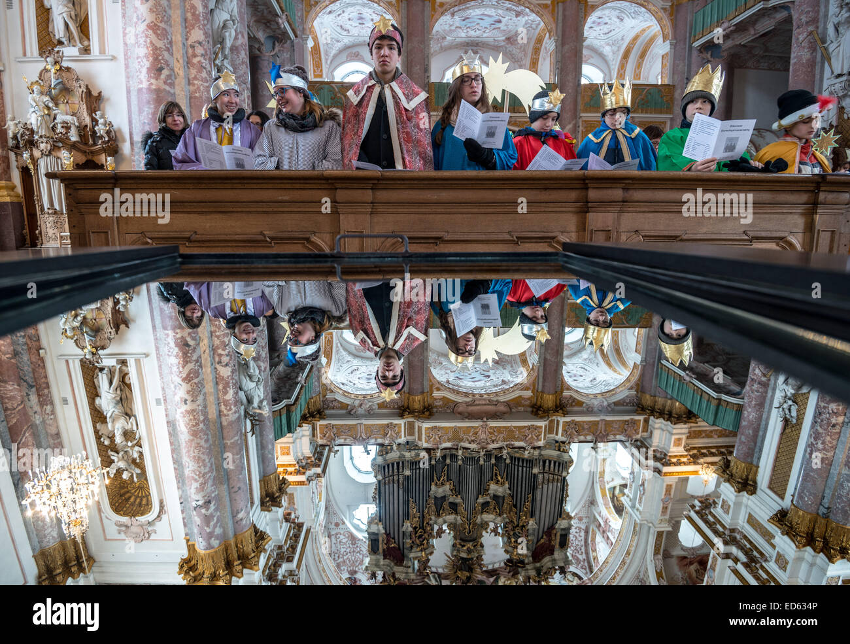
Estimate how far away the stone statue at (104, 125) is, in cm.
428.1
